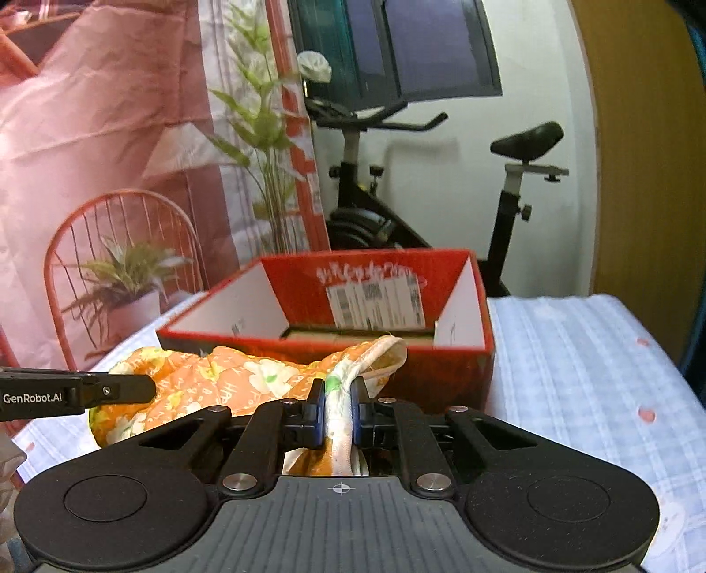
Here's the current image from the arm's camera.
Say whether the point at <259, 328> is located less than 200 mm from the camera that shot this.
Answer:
No
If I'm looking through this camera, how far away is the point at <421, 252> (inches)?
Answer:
16.1 in
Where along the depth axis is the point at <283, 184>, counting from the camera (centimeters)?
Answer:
98.5 cm
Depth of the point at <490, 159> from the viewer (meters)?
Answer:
1.083 m
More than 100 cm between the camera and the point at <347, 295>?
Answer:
No
